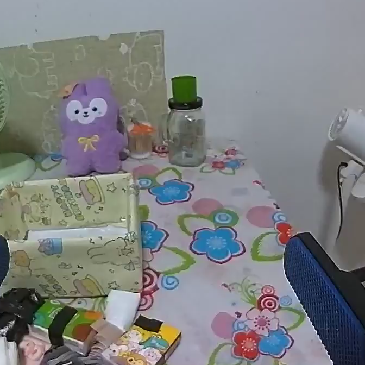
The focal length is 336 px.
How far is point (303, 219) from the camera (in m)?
0.95
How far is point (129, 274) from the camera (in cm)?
36.9
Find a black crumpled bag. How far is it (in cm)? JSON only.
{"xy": [12, 308], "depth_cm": 31.5}
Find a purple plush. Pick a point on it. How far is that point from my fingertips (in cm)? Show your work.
Where the fingertips would meet: at (148, 231), depth ≈ 12.9 cm
Purple plush: at (90, 128), depth ≈ 70.1 cm
Forward = object depth - fingertip depth = 70.1 - 12.9 = 57.2 cm
Right of the fingertips ≈ -11.7 cm
Down from the fingertips ≈ -6.0 cm
Total distance = sqrt(forward^2 + right^2 + down^2) = sqrt(57.2^2 + (-11.7)^2 + (-6.0)^2) = 58.7 cm
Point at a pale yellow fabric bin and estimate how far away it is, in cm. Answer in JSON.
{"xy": [74, 240], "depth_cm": 34.7}
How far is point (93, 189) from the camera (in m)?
0.49
